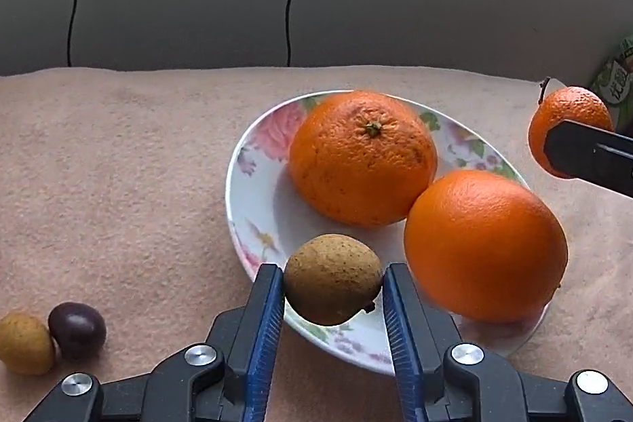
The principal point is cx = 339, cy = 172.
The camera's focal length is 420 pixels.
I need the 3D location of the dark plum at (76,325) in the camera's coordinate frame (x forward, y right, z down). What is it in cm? (13.0, -9.9, 6.0)
